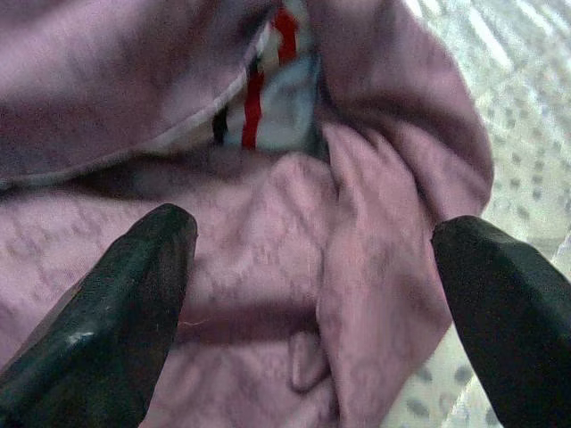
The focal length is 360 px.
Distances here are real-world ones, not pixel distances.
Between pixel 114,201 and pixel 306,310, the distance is 70 millimetres.
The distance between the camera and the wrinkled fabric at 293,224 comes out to 116 millimetres.
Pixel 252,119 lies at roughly 140 millimetres from the camera.
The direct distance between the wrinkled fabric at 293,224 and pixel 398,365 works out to 51 millimetres.
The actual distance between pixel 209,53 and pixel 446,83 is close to 81 millimetres.
